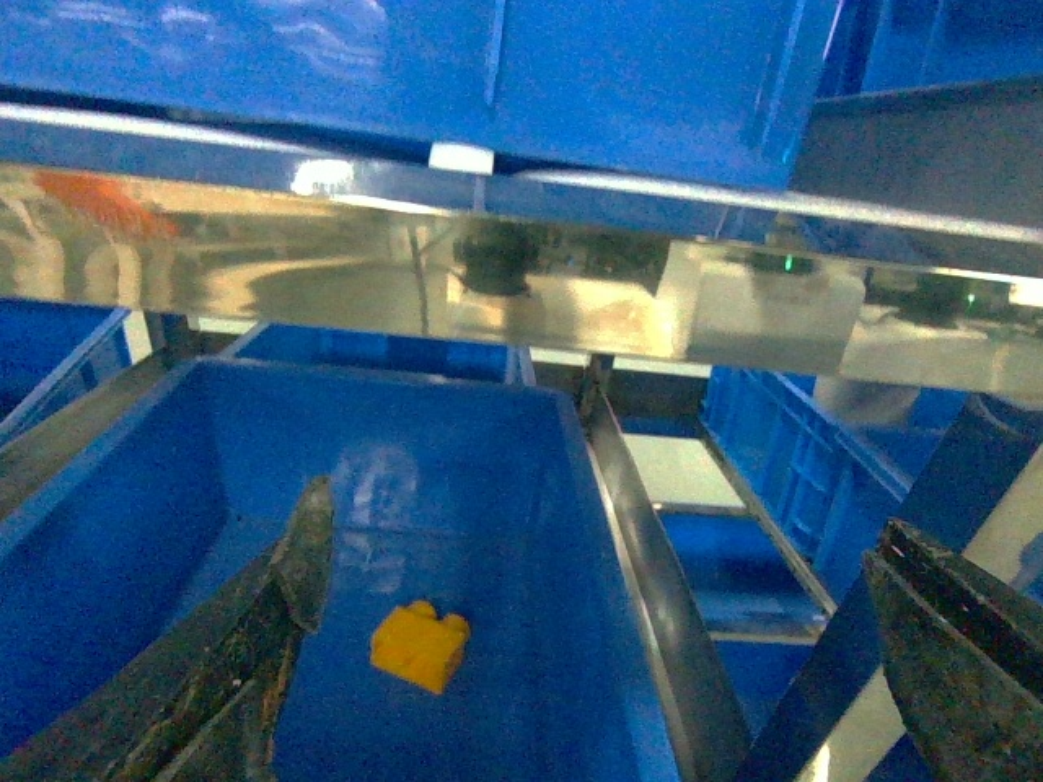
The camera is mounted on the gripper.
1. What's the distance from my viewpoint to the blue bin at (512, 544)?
Looking through the camera, the blue bin at (512, 544) is about 670 millimeters away.
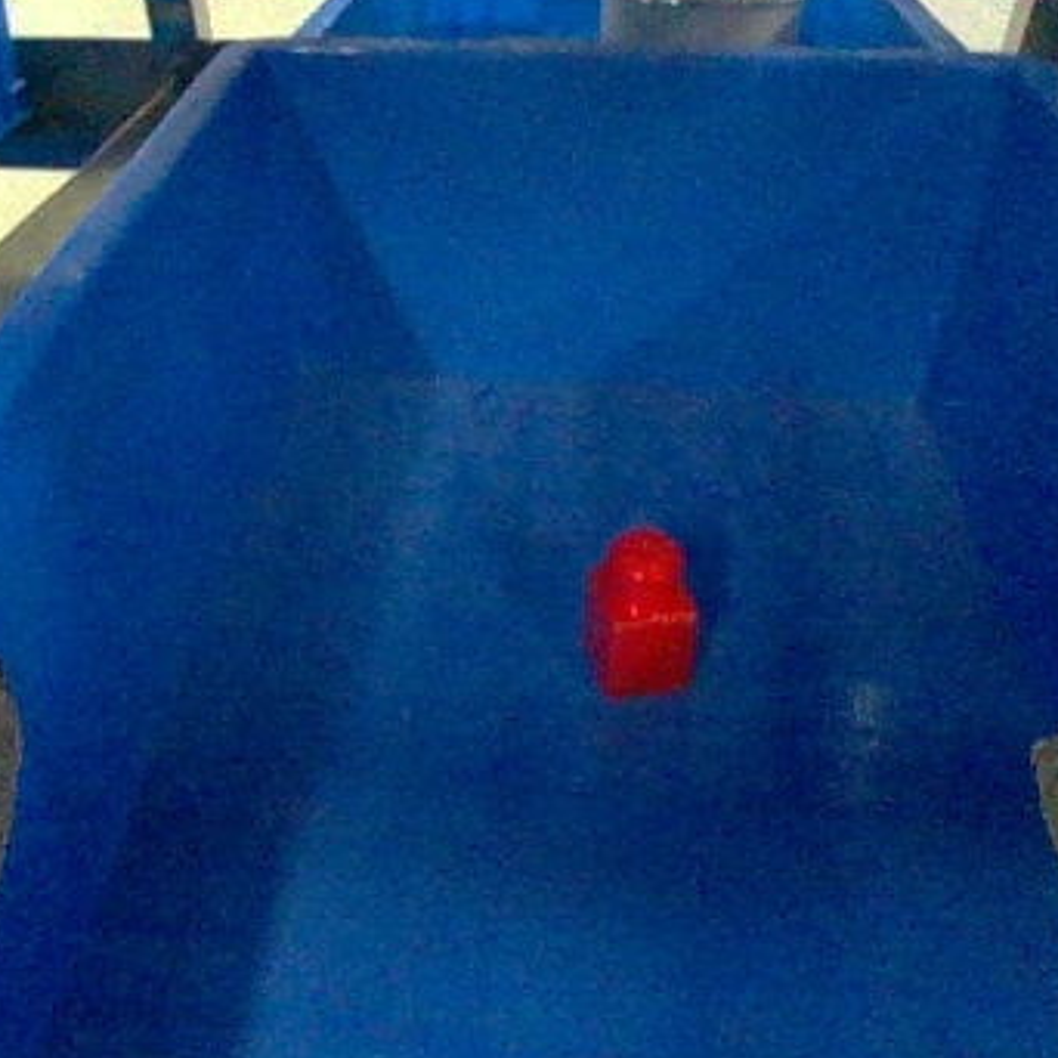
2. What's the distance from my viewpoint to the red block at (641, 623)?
Looking through the camera, the red block at (641, 623) is about 429 millimeters away.
